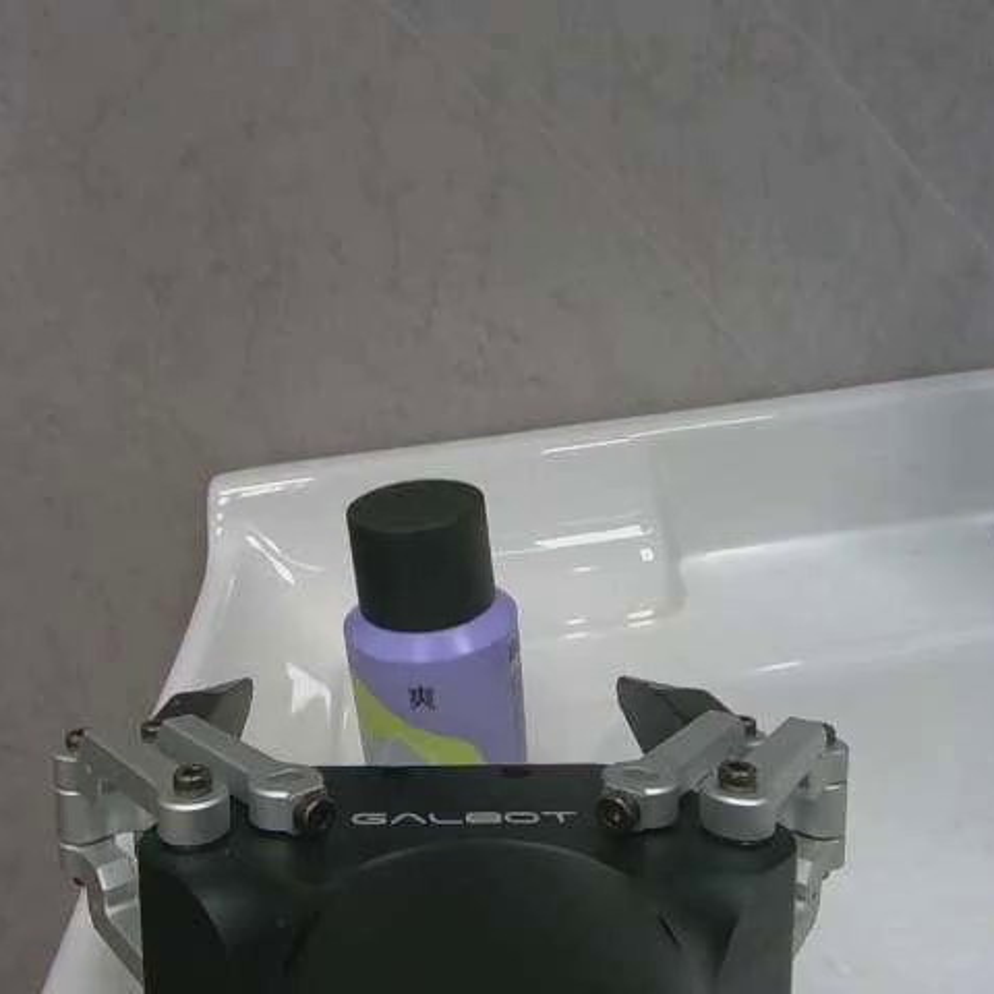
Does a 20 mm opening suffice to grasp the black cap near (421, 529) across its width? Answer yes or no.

no

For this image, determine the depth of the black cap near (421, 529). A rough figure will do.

19 cm, roughly.

